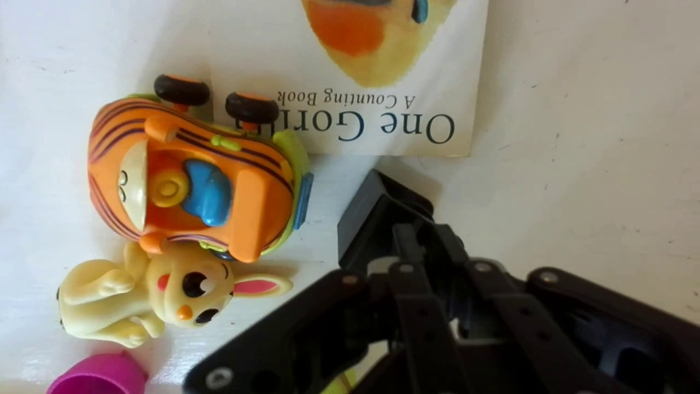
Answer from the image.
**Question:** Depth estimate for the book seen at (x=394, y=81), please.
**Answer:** The depth is 9.2 inches.

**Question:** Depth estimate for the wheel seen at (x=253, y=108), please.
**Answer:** The depth is 8.2 inches.

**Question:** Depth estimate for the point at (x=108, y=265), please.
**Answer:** The depth is 9.3 inches.

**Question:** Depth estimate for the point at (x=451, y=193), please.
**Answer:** The depth is 10.6 inches.

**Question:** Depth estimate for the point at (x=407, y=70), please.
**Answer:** The depth is 9.1 inches.

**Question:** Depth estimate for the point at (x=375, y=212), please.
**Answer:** The depth is 8.2 inches.

